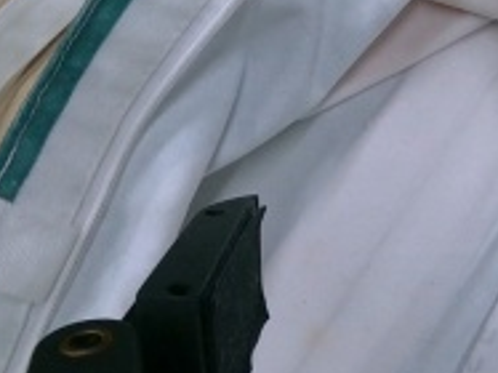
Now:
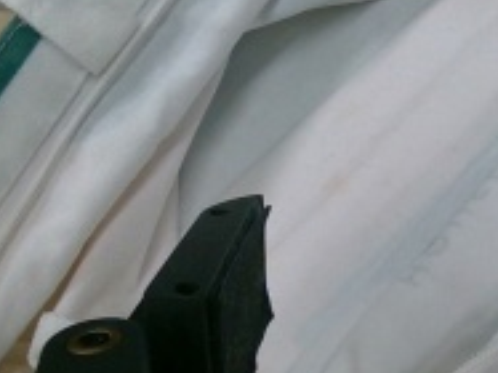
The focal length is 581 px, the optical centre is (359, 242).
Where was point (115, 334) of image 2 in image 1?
on the gripper
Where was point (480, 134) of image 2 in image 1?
[456, 265]
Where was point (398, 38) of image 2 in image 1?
[351, 157]
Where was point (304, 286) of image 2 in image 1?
out of view
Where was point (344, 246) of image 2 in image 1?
out of view
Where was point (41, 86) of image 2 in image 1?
out of view
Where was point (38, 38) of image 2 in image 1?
out of view
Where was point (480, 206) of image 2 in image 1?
out of view
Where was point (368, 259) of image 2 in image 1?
out of view
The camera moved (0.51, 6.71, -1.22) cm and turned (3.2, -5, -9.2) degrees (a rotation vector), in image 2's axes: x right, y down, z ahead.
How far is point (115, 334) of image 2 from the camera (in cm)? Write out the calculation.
In image 1: it moves with the camera, so can't triangulate
Depth by eye ≈ 7.5 cm
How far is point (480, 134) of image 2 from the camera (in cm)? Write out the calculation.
In image 1: (456, 265)
Lens distortion: small
Without the rotation = (456, 265) rotated by (-3.2, 5, 9.2) degrees = (502, 318)
Disparity in y = 318 - 134 = 184 px
Pixels from centre = 318 - 242 = 76 px
Depth = (focal length · move down - pixels from centre · move ahead) / disparity = (581 · 6.71 - 76 · (-1.22)) / 184 = (3898.51 - (-92.72)) / 184 = 3991.23 / 184 = 21.7 cm
